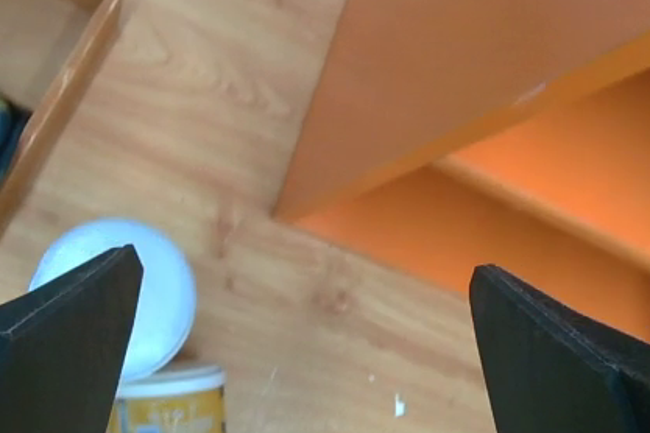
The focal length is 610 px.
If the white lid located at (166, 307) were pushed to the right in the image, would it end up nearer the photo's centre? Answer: yes
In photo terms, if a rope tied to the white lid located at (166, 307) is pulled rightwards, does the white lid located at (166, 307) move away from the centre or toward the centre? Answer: toward the centre
